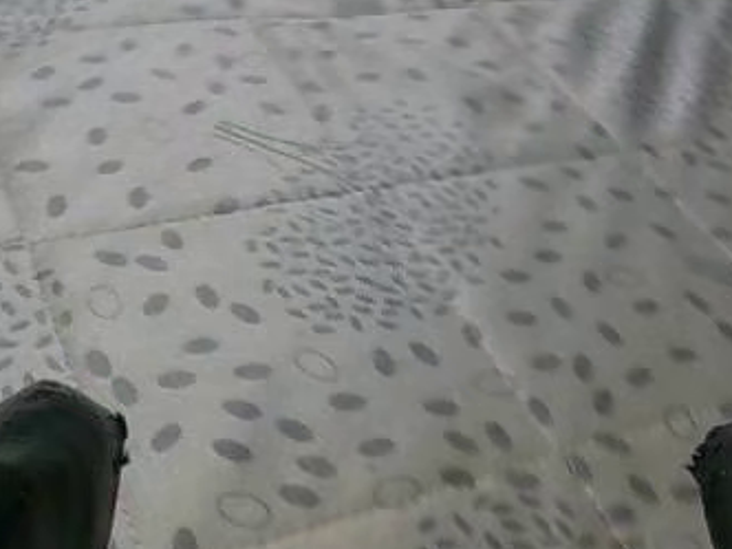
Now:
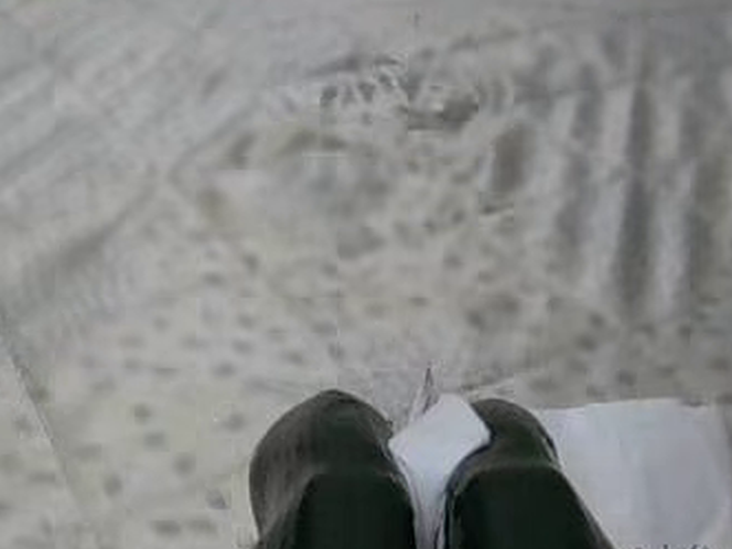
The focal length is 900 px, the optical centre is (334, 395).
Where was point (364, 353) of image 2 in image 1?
[351, 119]
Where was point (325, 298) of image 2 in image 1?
[314, 54]
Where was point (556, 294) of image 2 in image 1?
[562, 96]
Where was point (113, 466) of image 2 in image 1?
[59, 186]
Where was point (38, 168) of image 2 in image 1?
out of view
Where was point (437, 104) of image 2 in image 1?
out of view
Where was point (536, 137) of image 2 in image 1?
out of view
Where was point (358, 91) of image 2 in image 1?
out of view
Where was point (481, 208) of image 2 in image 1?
out of view
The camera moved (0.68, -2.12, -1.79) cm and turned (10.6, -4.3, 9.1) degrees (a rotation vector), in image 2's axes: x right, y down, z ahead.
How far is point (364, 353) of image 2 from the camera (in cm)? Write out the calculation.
Match in image 1: (351, 119)
Lens distortion: small
Without the rotation = (351, 119) rotated by (-10.6, 4.3, -9.1) degrees = (387, 288)
Parallax in y = 288 − 353 = -65 px
Pixels from centre = 288 − 395 = -107 px
Depth = (focal length × move down − pixels from centre × move ahead) ÷ parallax = (900 × (-2.12) − (-107) × (-1.79)) ÷ (-65) = (-1908 − 191.53) ÷ (-65) = -2099.53 ÷ (-65) = 32.3 cm
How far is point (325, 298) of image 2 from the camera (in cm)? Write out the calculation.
Match in image 1: (314, 54)
Lens distortion: small
Without the rotation = (314, 54) rotated by (-10.6, 4.3, -9.1) degrees = (343, 235)
Parallax in y = 235 − 298 = -63 px
Pixels from centre = 235 − 395 = -160 px
Depth = (focal length × move down − pixels from centre × move ahead) ÷ parallax = (900 × (-2.12) − (-160) × (-1.79)) ÷ (-63) = (-1908 − 286.4) ÷ (-63) = -2194.4 ÷ (-63) = 34.8 cm
